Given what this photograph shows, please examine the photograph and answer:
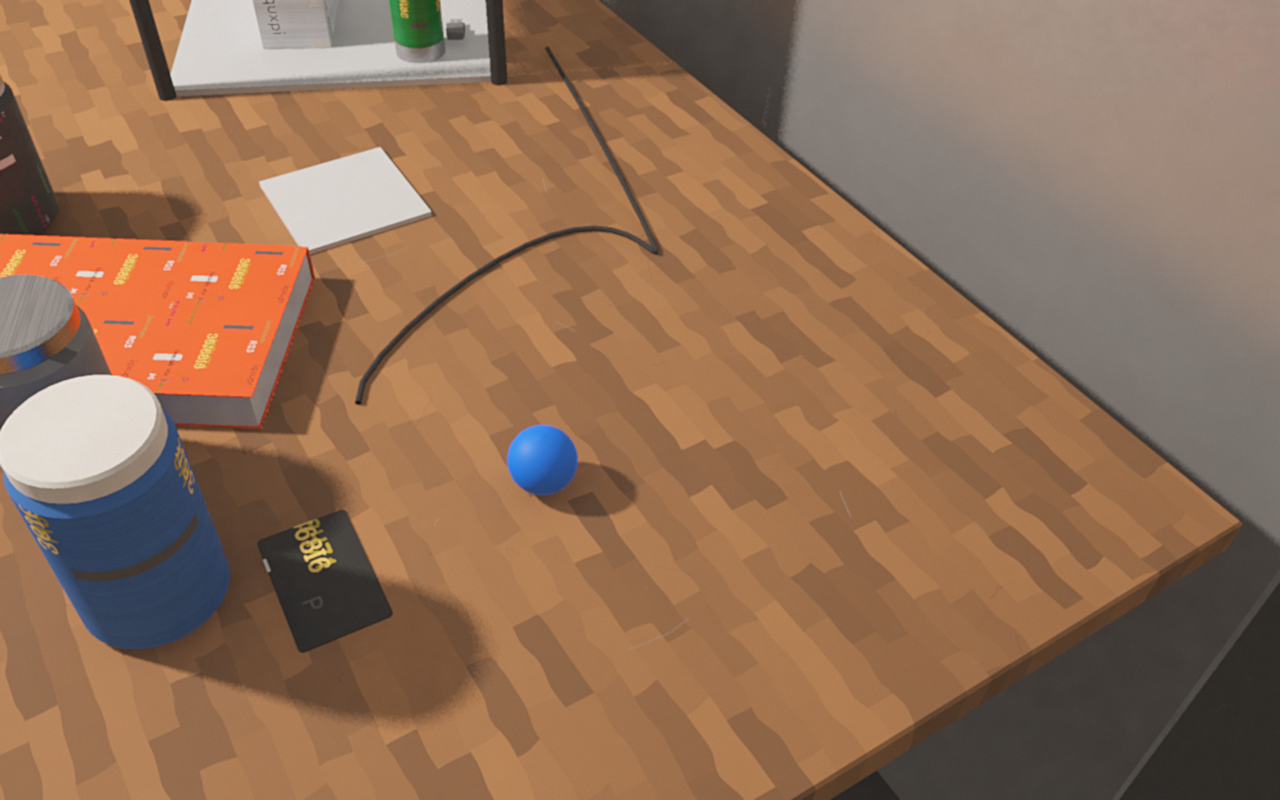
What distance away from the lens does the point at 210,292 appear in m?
0.775

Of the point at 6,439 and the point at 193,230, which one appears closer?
the point at 6,439

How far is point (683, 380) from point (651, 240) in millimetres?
151

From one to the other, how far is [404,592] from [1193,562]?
1.561 ft

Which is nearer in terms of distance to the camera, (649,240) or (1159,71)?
(1159,71)

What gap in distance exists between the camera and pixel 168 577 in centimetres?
57.9

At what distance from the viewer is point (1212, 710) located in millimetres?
1525

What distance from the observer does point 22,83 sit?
1.012 metres

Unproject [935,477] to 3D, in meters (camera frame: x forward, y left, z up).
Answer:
(0.716, -0.187, -0.049)

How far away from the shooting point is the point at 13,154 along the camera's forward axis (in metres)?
0.810

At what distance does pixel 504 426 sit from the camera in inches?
28.97

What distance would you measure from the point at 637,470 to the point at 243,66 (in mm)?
595

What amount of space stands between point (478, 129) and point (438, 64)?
0.357 feet

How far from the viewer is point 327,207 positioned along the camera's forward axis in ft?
2.917

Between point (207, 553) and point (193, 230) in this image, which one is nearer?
point (207, 553)

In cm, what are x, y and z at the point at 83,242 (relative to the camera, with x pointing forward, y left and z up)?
(80.9, 39.8, 11.3)

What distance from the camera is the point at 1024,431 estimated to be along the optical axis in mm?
746
